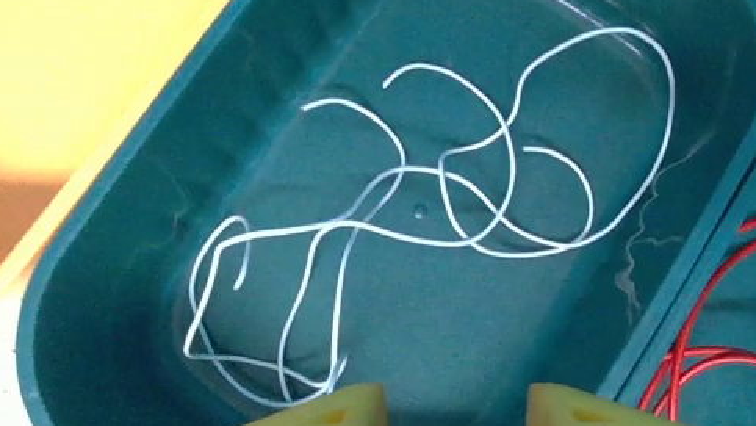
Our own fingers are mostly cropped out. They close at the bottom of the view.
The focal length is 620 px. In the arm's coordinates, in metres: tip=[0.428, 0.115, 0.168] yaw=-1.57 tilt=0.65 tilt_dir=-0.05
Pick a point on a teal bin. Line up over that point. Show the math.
Teal bin: pixel (151, 215)
Going straight down, the gripper lands at: (442, 348)
Offset right in the picture ≈ -0.101 m
Offset up in the picture ≈ 0.048 m
Picture right, in the arm's axes = (cos(yaw), sin(yaw)) = (cos(-1.57), sin(-1.57)) = (0.001, -1.000)
Picture up, in the arm's axes = (-sin(yaw), cos(yaw)) = (1.000, 0.001)
Move = offset right * picture right + offset up * picture up = -0.101 * (0.001, -1.000) + 0.048 * (1.000, 0.001) = (0.048, 0.101) m
Goal = tip + move = (0.428, 0.115) + (0.048, 0.101) = (0.476, 0.216) m
Distance to move = sqrt(0.048^2 + 0.101^2) = 0.112 m
Already lined up (within 0.02 m)? 0.112 >= 0.02, so no
